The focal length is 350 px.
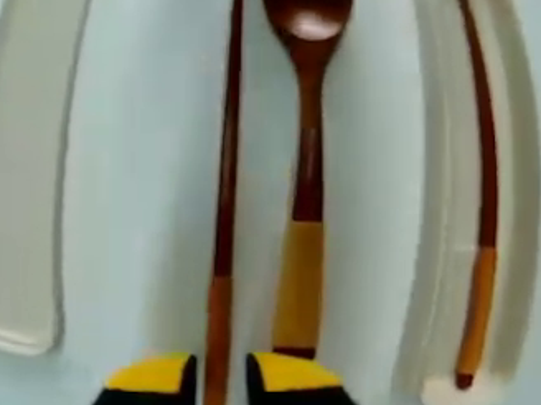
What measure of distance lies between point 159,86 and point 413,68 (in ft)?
0.36

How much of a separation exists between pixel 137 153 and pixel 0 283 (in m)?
0.09

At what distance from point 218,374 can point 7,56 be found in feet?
0.58

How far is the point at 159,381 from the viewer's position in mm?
82

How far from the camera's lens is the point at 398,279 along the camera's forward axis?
0.13 metres

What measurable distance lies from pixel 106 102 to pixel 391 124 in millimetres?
116

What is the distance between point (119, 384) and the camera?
0.08 m

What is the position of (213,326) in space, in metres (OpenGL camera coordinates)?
(-0.019, -0.044, -0.116)

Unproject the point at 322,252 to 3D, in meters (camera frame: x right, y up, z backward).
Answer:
(0.019, -0.018, -0.121)

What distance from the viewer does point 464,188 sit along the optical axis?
0.13 m

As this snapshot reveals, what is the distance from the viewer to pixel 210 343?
0.12 m

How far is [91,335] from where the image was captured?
0.12 metres

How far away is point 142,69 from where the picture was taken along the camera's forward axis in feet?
0.42

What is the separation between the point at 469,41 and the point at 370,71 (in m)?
0.06

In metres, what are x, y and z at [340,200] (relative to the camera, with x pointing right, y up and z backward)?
(0.026, 0.001, -0.128)

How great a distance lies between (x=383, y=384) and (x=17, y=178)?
0.18 m

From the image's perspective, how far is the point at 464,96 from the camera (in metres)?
0.14

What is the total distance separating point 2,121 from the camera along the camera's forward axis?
121mm
